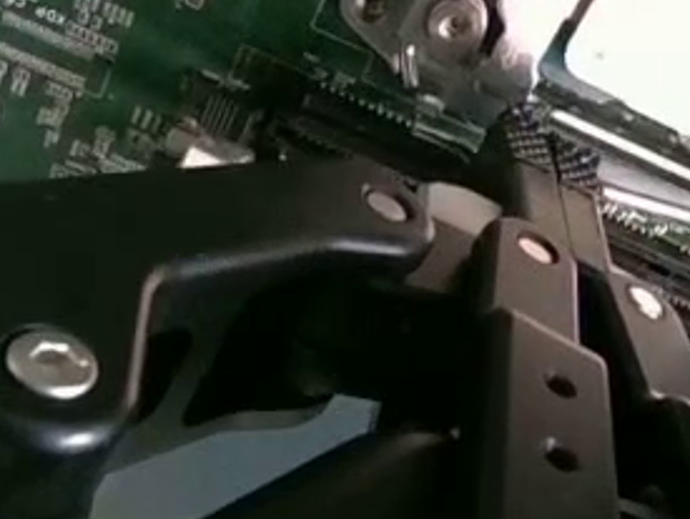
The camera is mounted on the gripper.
From the camera, the spot at (x=420, y=53) is more distant than the spot at (x=114, y=196) by 5.9 cm.
From the camera, the spot at (x=676, y=226) is more distant than the spot at (x=583, y=500) by 9.2 cm.
From the camera, the spot at (x=450, y=131) is more distant than the spot at (x=239, y=292) by 6.7 cm.
The depth at the spot at (x=229, y=78) is 16.4 cm.
